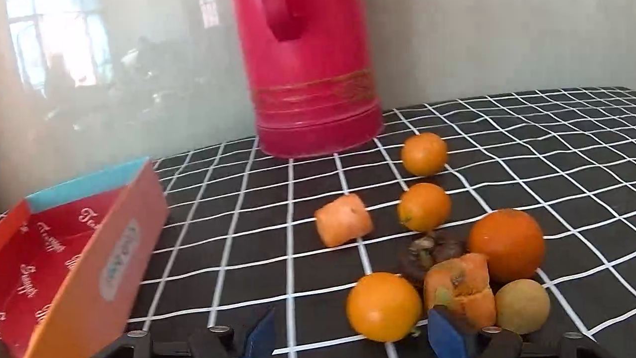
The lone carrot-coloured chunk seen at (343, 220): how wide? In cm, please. Looks like 3.4 cm.
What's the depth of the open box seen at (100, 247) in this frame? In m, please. Its depth is about 0.180 m.
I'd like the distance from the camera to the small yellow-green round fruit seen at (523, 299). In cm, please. Approximately 15.1 cm.
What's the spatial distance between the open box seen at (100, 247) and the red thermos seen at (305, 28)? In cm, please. 25.9 cm
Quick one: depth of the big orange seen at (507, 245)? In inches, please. The depth is 6.8 in.
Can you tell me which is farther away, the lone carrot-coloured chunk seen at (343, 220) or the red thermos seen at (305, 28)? It's the red thermos.
